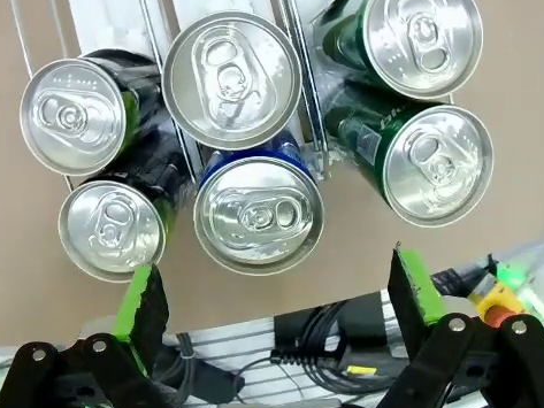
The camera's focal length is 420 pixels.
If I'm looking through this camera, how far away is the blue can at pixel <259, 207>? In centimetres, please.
About 15.9 centimetres from the camera.

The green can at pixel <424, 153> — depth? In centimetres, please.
Somewhere near 15.4 centimetres.

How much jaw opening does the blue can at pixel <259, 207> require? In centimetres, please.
Probably around 5.0 centimetres.

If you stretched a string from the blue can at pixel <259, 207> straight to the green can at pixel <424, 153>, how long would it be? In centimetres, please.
Around 6.9 centimetres, point to point.

